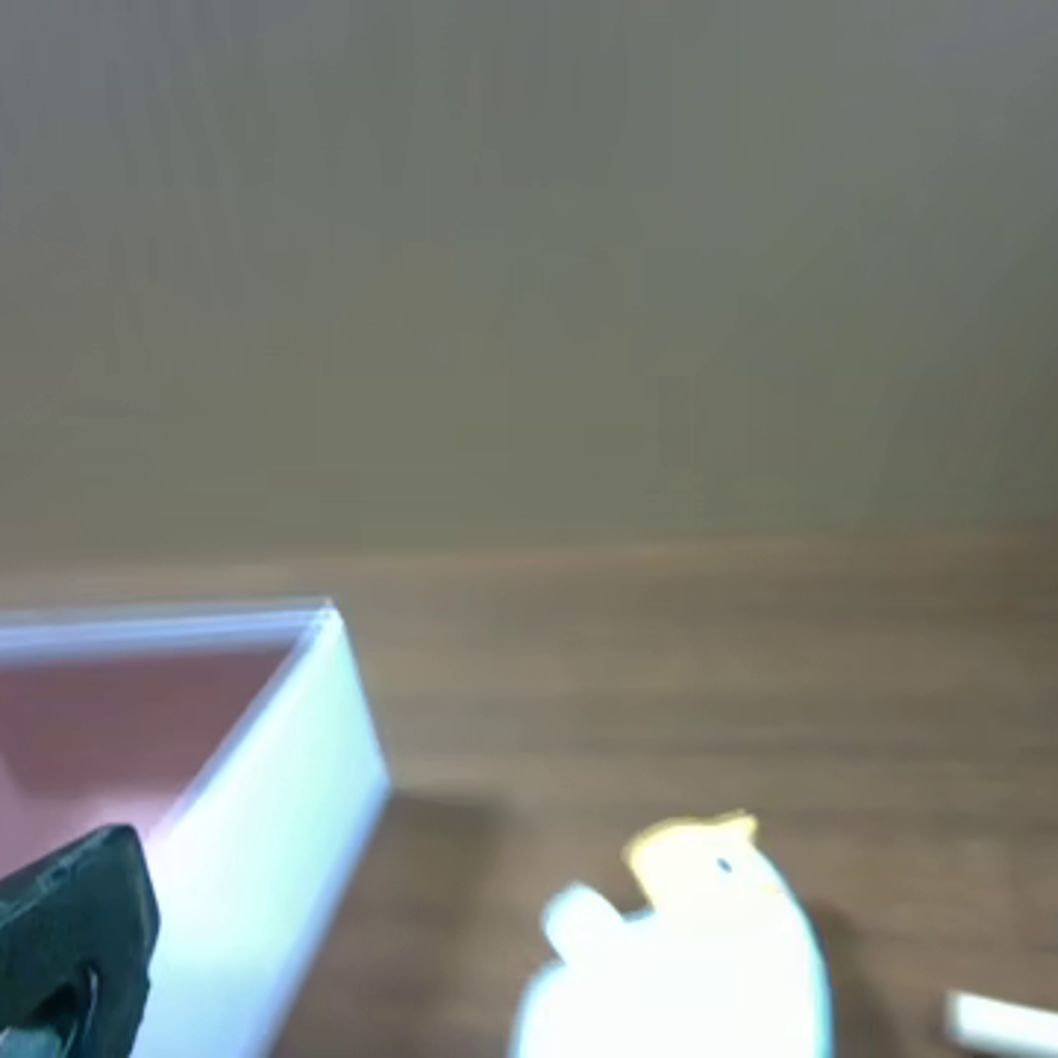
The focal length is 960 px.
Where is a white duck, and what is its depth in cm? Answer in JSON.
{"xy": [686, 980], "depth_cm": 24.6}
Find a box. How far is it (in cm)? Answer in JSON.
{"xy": [33, 724], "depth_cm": 43.4}
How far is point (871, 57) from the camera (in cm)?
51.2
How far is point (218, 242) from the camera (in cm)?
61.2
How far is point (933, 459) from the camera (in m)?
0.606
